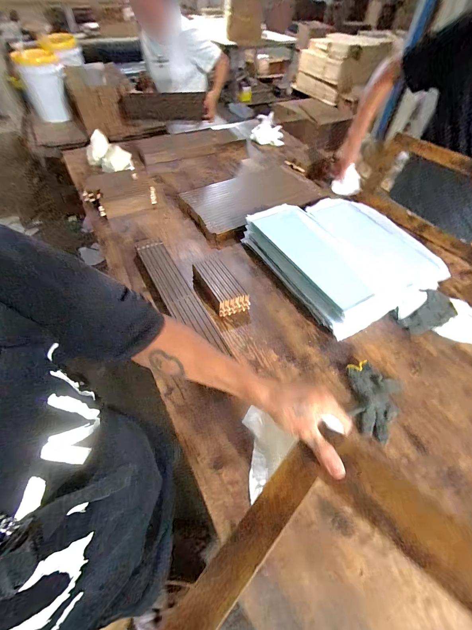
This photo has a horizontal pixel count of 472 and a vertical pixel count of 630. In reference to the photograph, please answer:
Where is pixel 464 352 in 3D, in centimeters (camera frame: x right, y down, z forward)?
(65.3, 10.6, 79.4)

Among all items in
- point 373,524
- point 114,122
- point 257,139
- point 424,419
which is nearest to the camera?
point 373,524

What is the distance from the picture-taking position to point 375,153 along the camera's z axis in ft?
3.89

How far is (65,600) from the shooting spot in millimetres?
236

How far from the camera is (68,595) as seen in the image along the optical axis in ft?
0.79

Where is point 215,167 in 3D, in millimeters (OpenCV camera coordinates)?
(-101, -745, 1398)

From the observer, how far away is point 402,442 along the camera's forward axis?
60.8 cm

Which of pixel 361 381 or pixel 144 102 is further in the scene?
pixel 144 102

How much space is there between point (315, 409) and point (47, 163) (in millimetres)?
2648

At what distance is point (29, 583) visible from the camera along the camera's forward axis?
0.19 meters

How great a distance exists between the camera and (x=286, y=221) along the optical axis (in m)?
0.97

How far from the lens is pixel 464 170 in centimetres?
107.8

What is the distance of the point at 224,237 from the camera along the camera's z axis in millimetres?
1057

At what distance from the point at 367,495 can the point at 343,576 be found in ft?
1.00

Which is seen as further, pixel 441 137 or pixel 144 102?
pixel 144 102

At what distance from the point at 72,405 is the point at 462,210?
1.52m

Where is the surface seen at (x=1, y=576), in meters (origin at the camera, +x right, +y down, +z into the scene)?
(-0.152, 0.169, 0.180)

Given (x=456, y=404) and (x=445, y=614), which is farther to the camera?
(x=456, y=404)

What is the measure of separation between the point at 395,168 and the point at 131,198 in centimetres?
109.5

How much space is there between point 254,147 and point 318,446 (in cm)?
159.2

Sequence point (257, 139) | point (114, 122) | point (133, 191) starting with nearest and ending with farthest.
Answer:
1. point (133, 191)
2. point (257, 139)
3. point (114, 122)

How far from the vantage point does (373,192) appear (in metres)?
1.21

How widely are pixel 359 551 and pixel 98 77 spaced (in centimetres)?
270.9
